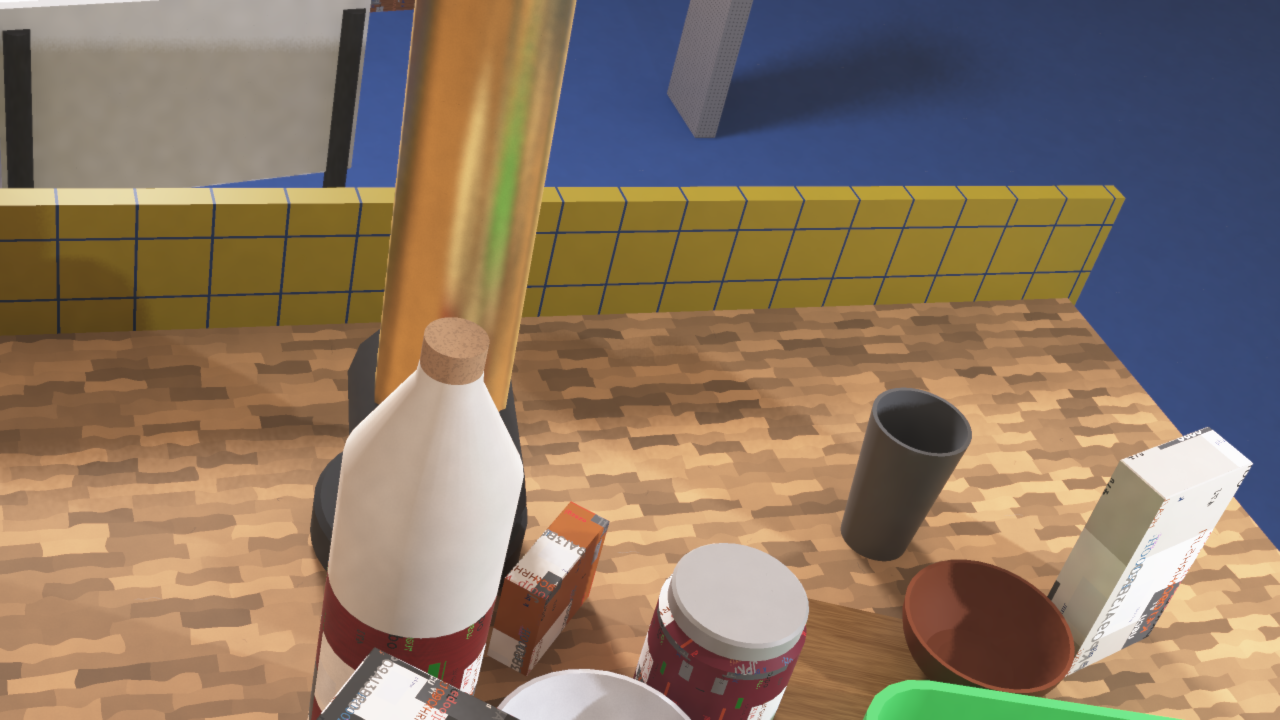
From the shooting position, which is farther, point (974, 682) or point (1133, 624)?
point (1133, 624)

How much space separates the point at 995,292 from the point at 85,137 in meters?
1.027

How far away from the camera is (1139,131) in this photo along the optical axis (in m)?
3.987

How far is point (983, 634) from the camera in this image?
1.088 metres

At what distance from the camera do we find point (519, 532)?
103.2 centimetres

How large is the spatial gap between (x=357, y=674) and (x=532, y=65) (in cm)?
31.5

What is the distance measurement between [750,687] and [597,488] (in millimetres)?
256

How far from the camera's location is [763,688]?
3.017 feet

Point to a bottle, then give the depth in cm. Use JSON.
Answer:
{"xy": [421, 522], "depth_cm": 73.9}

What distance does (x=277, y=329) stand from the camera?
119.4cm

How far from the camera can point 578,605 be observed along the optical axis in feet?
3.381

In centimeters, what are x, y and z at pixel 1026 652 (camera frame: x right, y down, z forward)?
(26.1, 19.7, 107.2)

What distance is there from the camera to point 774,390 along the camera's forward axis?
1.266 meters

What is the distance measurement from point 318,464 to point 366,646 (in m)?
0.315

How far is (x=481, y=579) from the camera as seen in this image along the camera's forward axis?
781 millimetres

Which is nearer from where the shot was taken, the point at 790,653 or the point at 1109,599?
the point at 790,653

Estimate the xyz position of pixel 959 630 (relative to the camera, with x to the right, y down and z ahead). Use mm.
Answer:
(219, 185, 1088)
